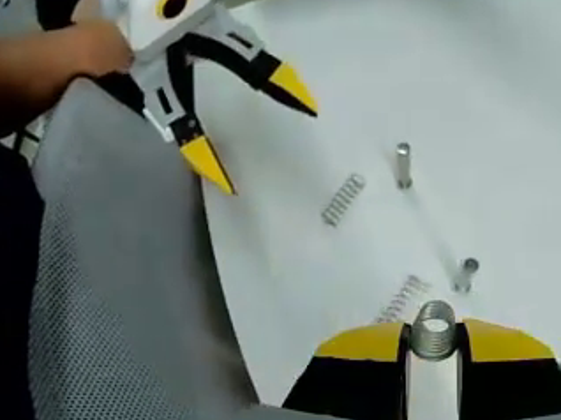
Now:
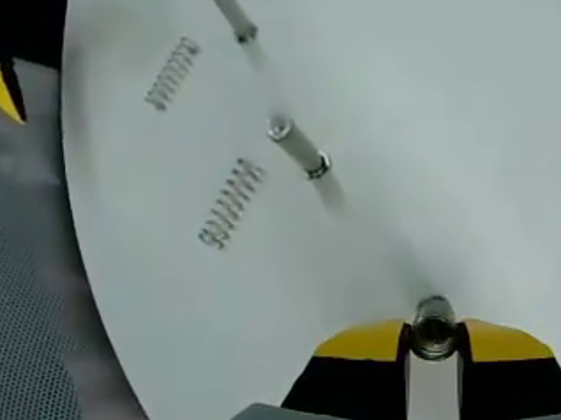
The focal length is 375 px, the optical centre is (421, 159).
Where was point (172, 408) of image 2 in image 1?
out of view
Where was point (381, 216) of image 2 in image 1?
[500, 322]
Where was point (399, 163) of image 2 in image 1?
[512, 291]
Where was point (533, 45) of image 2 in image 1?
out of view
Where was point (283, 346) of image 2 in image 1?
[428, 399]
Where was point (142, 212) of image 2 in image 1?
[312, 301]
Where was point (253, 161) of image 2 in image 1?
[415, 279]
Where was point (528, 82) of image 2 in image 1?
out of view
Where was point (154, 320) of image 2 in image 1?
hidden
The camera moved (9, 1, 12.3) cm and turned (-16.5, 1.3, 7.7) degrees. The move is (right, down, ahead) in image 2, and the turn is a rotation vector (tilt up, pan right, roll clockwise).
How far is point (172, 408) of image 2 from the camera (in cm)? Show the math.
Match in image 1: out of view, so can't triangulate
Estimated depth ≈ 15.0 cm
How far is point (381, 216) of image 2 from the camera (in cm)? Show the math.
Match in image 1: (500, 322)
Lens distortion: too large to triangulate
Estimated depth ≈ 18.7 cm
